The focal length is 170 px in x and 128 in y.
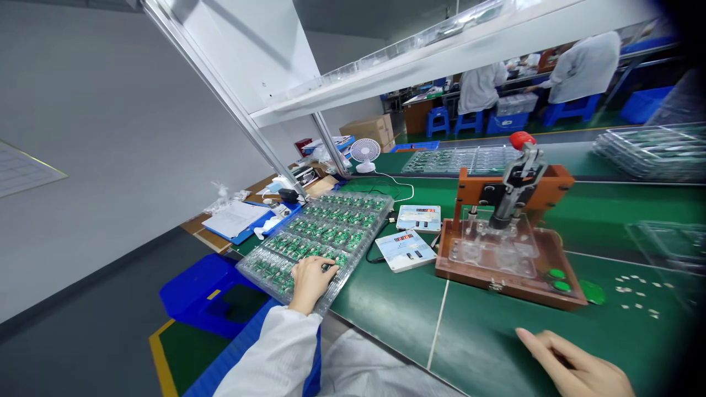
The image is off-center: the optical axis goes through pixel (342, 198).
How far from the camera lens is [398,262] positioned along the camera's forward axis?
42.0 centimetres

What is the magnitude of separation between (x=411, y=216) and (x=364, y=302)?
1.061 feet

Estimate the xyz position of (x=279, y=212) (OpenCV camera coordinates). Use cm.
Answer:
(-25.2, 7.4, 69.1)

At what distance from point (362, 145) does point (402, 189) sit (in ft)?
1.23

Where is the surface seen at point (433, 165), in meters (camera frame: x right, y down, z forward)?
(0.438, -0.214, 0.841)

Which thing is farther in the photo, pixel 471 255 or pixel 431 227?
pixel 431 227

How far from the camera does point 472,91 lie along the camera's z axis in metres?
2.50

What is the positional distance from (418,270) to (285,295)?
0.33 metres

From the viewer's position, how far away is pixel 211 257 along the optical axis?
1062mm

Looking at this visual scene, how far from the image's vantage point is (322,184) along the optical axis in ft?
3.30

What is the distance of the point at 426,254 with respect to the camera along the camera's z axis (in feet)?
1.38

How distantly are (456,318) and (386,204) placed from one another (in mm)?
396

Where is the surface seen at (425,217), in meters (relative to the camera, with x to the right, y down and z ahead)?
(0.247, 0.076, 0.520)

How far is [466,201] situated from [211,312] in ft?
4.42

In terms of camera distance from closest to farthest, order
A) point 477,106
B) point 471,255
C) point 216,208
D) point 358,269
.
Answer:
point 471,255 < point 358,269 < point 216,208 < point 477,106

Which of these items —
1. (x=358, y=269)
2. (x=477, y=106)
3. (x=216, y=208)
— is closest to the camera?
(x=358, y=269)

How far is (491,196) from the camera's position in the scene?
0.911 feet

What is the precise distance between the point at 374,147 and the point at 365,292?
2.640 feet

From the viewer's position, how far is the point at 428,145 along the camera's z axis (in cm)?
227.9

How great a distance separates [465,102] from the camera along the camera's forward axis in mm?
2612

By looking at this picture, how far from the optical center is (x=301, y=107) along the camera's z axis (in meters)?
0.44
